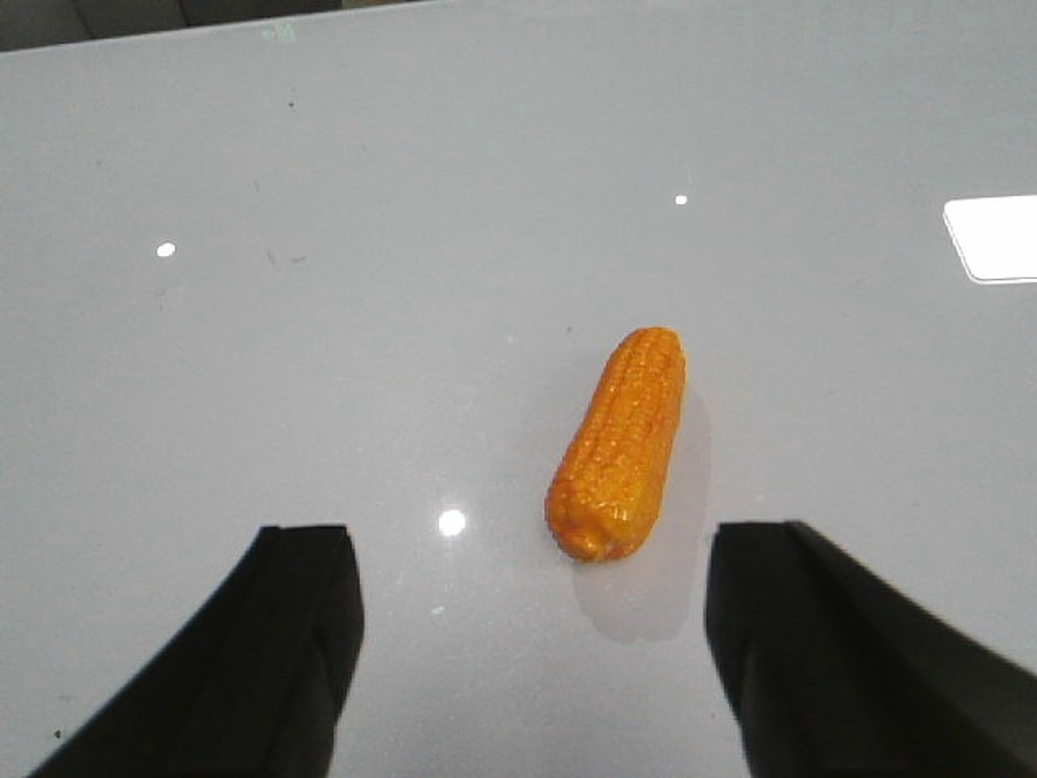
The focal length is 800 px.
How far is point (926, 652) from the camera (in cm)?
7.9
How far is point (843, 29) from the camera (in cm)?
62.9
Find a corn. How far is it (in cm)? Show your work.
Pixel: (603, 501)
Endpoints: (581, 425), (667, 465)
Apparent size = √((667 − 581)² + (465 − 425)²) = 95 px
Physical size ≈ 4.1 cm
Depth = focal length × physical size ÷ apparent size = 800 × 4.1 ÷ 95 = 34.5 cm
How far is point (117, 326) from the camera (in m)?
0.51
